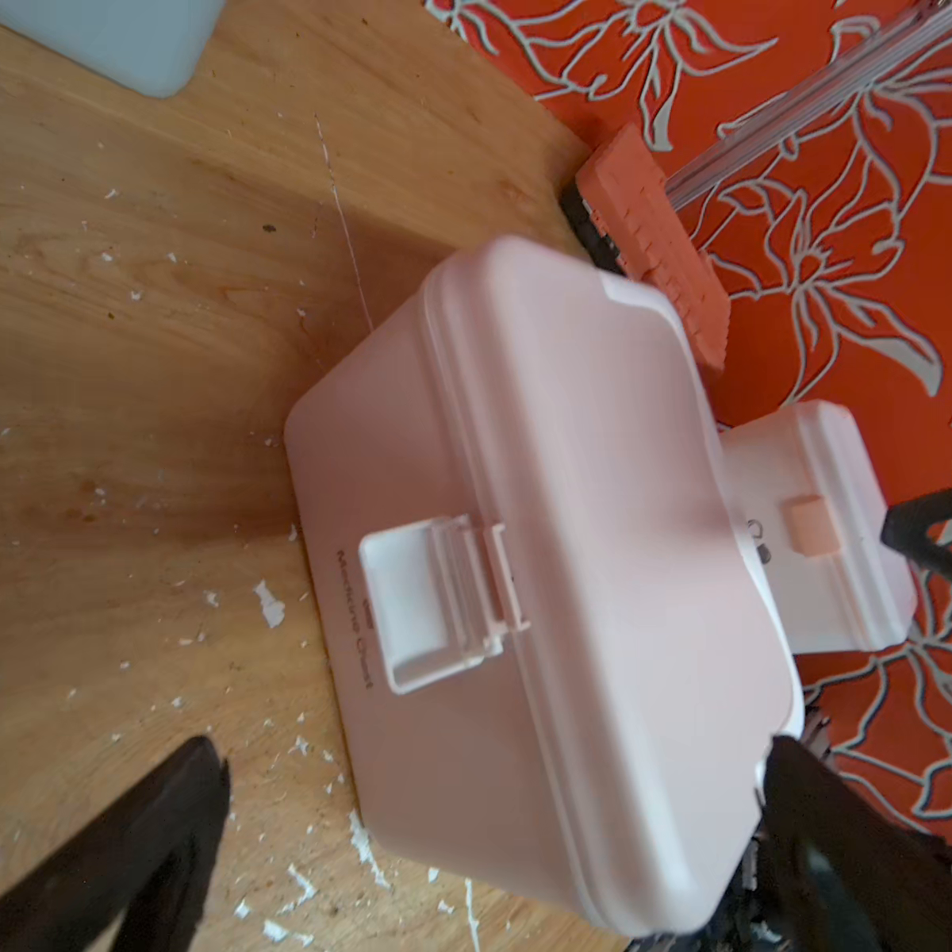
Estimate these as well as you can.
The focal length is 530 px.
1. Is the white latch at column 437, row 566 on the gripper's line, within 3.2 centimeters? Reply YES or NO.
YES
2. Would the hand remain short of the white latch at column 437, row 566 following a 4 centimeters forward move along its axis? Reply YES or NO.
YES
